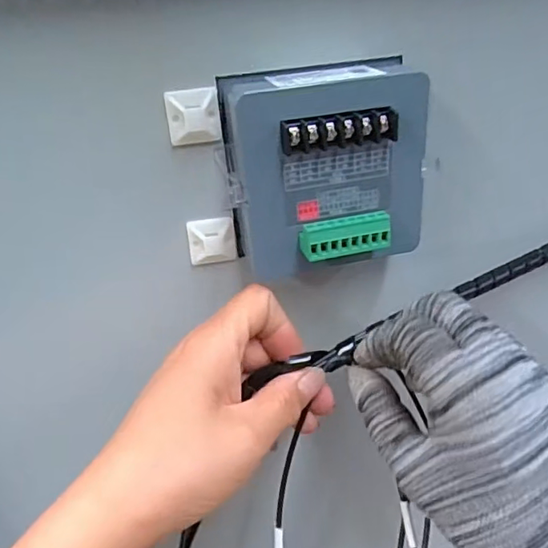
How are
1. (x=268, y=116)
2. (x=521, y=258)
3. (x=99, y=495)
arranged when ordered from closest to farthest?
1. (x=99, y=495)
2. (x=268, y=116)
3. (x=521, y=258)

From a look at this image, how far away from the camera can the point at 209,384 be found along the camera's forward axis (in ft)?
0.790

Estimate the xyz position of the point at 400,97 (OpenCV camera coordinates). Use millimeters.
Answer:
(58, -81, 254)

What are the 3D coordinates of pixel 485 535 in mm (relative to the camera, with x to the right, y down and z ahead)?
(90, 112, 229)

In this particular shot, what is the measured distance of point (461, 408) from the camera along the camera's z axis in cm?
22.5

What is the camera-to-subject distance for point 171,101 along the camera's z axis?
25.6cm

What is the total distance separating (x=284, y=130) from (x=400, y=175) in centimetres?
6.6

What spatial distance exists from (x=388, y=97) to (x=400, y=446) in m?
0.161

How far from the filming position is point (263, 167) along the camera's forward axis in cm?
25.2

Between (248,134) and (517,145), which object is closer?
(248,134)

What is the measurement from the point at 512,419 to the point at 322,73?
17.4cm

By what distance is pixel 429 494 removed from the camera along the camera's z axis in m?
0.240

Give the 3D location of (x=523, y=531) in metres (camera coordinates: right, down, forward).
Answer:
(0.104, 0.108, 0.223)

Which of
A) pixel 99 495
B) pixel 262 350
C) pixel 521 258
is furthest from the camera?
pixel 521 258

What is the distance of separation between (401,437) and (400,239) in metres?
0.101

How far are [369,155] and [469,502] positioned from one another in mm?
162

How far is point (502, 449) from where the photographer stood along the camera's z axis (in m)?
0.222

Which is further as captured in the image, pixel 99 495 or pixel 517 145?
pixel 517 145

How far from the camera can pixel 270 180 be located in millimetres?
255

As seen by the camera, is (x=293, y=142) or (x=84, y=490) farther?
(x=293, y=142)

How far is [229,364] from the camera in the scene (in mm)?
250

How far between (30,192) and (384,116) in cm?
18.6

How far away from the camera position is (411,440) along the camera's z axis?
251 mm
